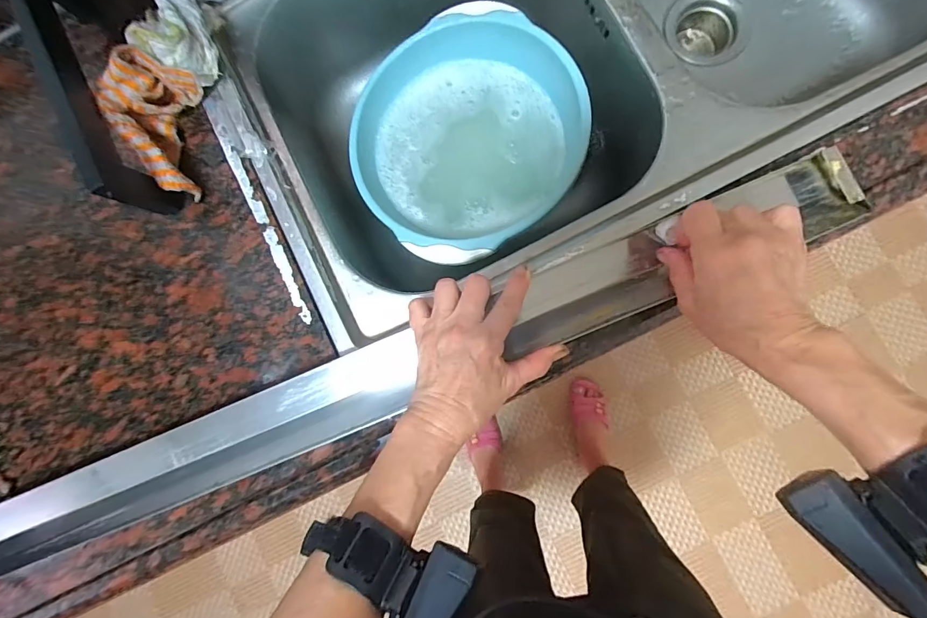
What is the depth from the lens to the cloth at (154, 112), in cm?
40.9
